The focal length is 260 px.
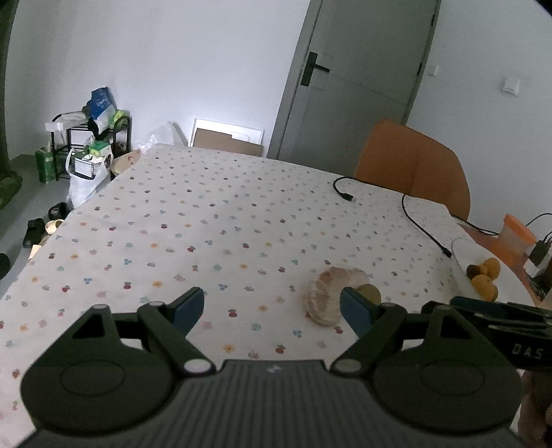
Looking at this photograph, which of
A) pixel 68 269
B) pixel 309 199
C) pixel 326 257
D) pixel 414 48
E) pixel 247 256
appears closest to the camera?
pixel 68 269

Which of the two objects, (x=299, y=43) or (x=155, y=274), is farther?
(x=299, y=43)

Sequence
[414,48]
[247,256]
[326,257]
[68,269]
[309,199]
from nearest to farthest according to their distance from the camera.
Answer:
1. [68,269]
2. [247,256]
3. [326,257]
4. [309,199]
5. [414,48]

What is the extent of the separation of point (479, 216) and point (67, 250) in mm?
1336

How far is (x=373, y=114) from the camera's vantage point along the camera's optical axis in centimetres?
151.8

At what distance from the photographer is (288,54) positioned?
1.309m

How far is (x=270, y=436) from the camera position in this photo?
0.037 m

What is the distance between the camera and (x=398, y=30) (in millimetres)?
1166

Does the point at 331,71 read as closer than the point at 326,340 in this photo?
No

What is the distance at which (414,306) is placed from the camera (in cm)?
24.0

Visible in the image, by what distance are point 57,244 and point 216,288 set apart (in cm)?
16.6

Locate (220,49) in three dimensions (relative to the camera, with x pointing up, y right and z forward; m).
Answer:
(1.119, -0.332, 1.267)

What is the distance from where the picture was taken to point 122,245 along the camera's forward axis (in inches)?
8.35

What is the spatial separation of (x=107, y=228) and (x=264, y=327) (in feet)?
0.603

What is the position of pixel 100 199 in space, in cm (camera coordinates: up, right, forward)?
(3.8, -20.9, 25.8)

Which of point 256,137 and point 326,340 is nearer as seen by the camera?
point 326,340

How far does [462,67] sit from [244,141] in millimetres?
1458

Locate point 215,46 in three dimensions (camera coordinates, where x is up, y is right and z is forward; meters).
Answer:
(1.139, -0.364, 1.252)

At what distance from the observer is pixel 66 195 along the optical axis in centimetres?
134.8

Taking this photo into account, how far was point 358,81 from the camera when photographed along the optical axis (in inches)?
54.85

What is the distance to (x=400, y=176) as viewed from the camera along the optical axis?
71.7 centimetres

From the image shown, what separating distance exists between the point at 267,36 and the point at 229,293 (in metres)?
1.611

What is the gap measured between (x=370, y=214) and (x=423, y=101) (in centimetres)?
150.7
